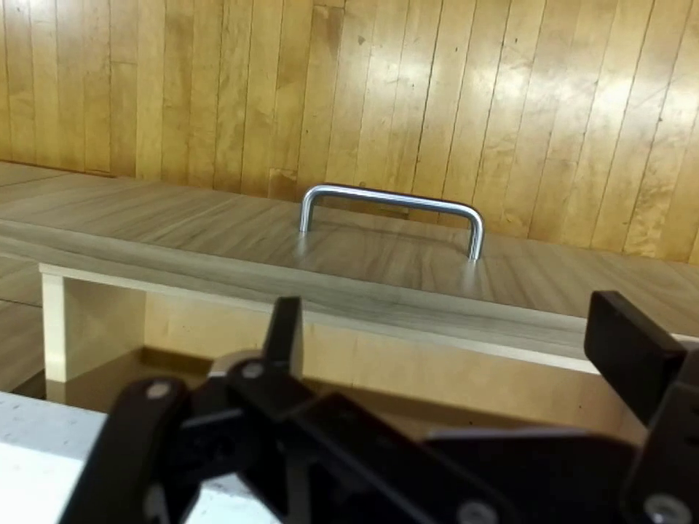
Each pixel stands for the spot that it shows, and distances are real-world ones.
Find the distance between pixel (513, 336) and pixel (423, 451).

17.3 cm

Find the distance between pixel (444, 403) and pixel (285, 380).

28.9 cm

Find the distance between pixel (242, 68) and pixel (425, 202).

83.0 cm

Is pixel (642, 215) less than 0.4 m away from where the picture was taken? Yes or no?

No

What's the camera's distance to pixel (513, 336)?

24.2 cm

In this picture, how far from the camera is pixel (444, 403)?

37.5 cm

